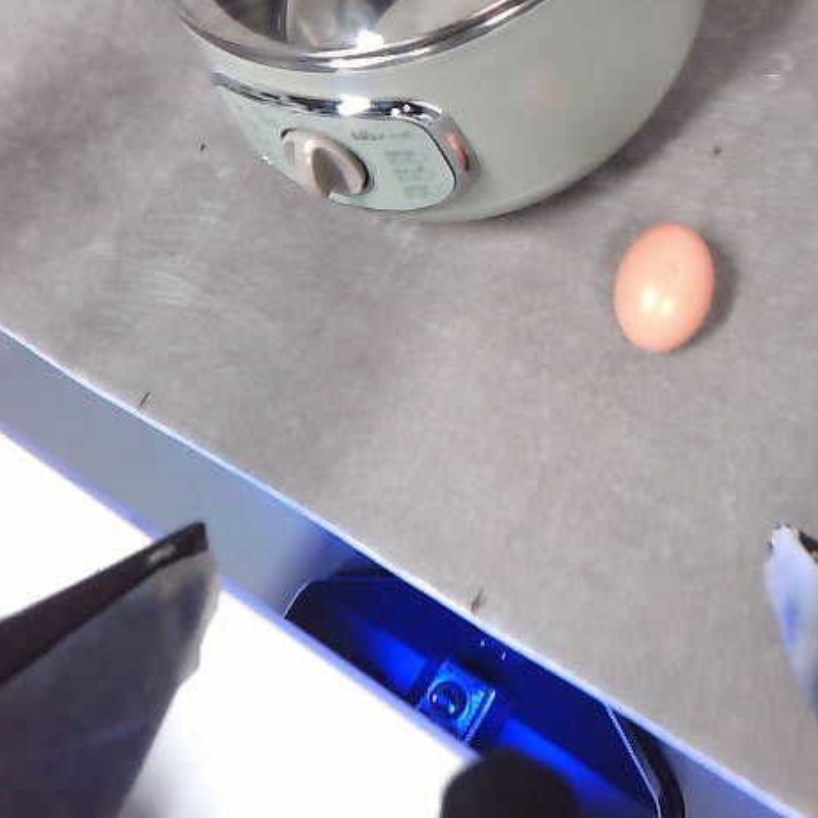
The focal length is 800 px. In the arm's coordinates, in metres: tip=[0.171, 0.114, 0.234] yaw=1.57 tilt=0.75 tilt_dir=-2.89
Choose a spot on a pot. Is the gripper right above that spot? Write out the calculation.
Pot: pixel (517, 91)
Spot straight below the gripper: (605, 631)
Error right in the picture ≈ -0.020 m
Error up in the picture ≈ 0.199 m
Picture right, in the arm's axes = (cos(yaw), sin(yaw)) = (cos(1.57), sin(1.57)) = (0.001, 1.000)
Picture up, in the arm's axes = (-sin(yaw), cos(yaw)) = (-1.000, 0.001)
Move = error right × picture right + error up × picture up = -0.020 × (0.001, 1.000) + 0.199 × (-1.000, 0.001) = (-0.199, -0.020) m
Target = tip + move = (0.171, 0.114) + (-0.199, -0.020) = (-0.028, 0.094) m
Distance to move = √((-0.199)² + (-0.020)²) = 0.200 m
Lined up (within 0.02 m)? 0.200 ≥ 0.02, so no
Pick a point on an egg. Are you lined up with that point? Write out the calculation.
Egg: pixel (662, 288)
Spot straight below the gripper: (605, 631)
Error right in the picture ≈ 0.032 m
Error up in the picture ≈ 0.140 m
Picture right, in the arm's axes = (cos(yaw), sin(yaw)) = (cos(1.57), sin(1.57)) = (0.001, 1.000)
Picture up, in the arm's axes = (-sin(yaw), cos(yaw)) = (-1.000, 0.001)
Move = error right × picture right + error up × picture up = 0.032 × (0.001, 1.000) + 0.140 × (-1.000, 0.001) = (-0.140, 0.032) m
Target = tip + move = (0.171, 0.114) + (-0.140, 0.032) = (0.031, 0.146) m
Distance to move = √((-0.140)² + 0.032²) = 0.144 m
Lined up (within 0.02 m)? 0.144 ≥ 0.02, so no
